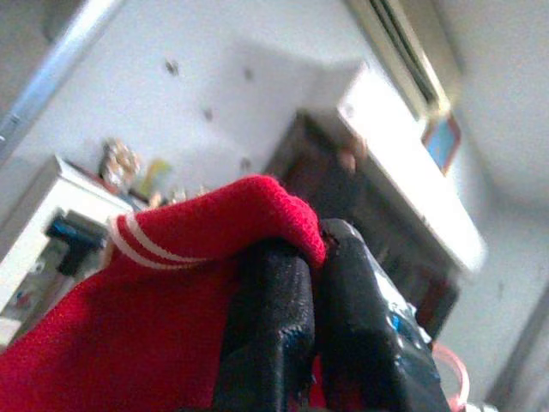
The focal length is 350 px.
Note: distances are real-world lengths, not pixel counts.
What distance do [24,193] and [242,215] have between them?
1.16 meters

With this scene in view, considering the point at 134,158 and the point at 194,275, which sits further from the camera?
the point at 134,158

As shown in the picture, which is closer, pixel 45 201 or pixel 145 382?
pixel 145 382

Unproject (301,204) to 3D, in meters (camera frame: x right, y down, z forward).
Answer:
(0.005, 0.000, 0.075)

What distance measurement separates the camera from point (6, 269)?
0.86 m

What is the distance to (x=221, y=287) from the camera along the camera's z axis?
84 mm

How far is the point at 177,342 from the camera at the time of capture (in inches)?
3.44

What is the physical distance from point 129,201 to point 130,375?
1.03 metres

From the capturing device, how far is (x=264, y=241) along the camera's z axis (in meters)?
0.07

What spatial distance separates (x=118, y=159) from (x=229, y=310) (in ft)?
4.01

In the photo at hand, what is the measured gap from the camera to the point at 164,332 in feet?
0.29

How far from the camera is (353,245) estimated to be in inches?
3.01

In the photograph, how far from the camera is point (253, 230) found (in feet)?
0.24

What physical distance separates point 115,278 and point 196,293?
24 mm

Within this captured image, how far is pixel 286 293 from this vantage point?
61mm

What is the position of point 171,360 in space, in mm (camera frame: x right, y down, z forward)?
(-27, 39, 88)

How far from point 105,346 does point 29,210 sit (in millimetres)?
979

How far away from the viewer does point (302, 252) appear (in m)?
0.07

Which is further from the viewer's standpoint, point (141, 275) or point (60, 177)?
point (60, 177)

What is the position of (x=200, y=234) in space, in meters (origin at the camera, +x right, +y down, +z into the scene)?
(-0.017, 0.006, 0.077)
